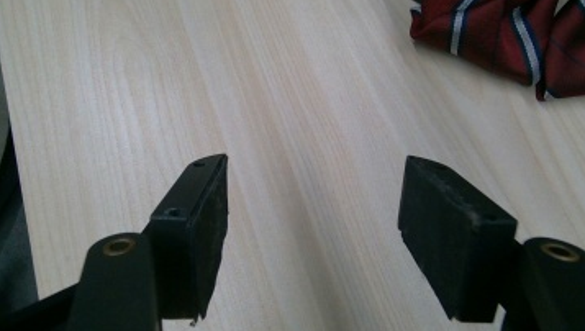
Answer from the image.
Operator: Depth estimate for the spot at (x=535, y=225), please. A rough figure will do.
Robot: The camera is 17 cm from the spot at (x=535, y=225).
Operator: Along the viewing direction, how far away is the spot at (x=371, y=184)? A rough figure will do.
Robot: Somewhere near 17 cm.
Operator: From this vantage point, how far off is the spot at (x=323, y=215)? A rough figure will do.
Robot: The camera is 17 cm from the spot at (x=323, y=215).
